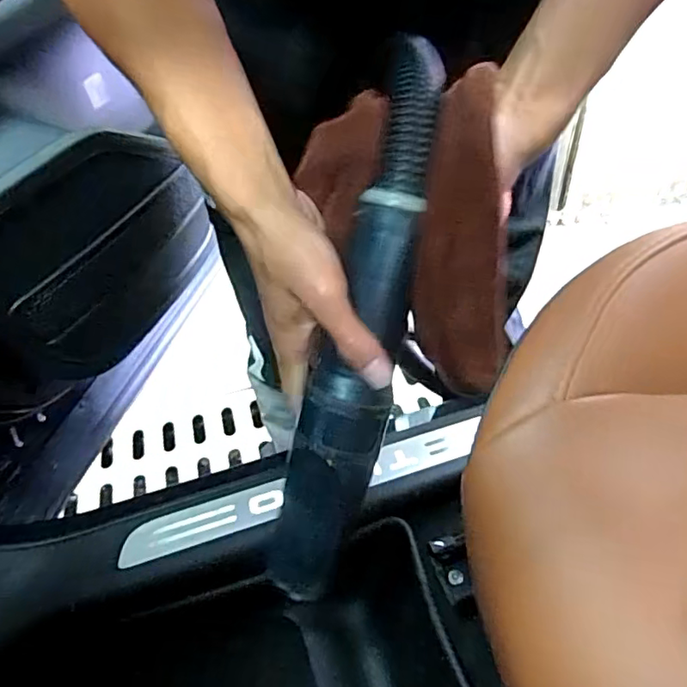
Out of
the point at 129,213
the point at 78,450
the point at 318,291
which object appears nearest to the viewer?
the point at 318,291

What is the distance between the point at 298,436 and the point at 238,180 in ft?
0.532

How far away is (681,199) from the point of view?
170.2 centimetres

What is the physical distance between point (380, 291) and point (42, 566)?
14.84 inches

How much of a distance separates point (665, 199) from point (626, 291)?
1.786 m

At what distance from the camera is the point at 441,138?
325 millimetres

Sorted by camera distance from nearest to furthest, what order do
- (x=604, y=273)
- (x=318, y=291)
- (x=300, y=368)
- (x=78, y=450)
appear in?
(x=604, y=273), (x=318, y=291), (x=300, y=368), (x=78, y=450)

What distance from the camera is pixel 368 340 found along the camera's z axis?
1.049 feet

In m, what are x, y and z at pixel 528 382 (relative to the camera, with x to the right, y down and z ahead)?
(0.080, 0.016, 0.238)

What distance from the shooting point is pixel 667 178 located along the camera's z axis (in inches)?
67.51

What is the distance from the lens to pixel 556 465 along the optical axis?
0.219m

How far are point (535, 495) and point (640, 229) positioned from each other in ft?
6.153

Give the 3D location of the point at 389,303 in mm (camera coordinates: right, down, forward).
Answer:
(28, -24, 336)

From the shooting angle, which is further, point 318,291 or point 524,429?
point 318,291

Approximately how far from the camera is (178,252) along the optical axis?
642 millimetres

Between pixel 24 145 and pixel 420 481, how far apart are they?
0.448 metres

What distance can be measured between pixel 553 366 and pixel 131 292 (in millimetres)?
475

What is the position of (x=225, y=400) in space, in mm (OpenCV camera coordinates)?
(-248, 119, 1202)

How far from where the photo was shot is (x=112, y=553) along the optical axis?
0.500m

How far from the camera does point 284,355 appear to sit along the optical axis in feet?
1.168

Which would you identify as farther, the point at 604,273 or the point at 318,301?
the point at 318,301

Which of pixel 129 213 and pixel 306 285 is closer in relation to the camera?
pixel 306 285

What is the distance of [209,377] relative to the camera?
1228 mm
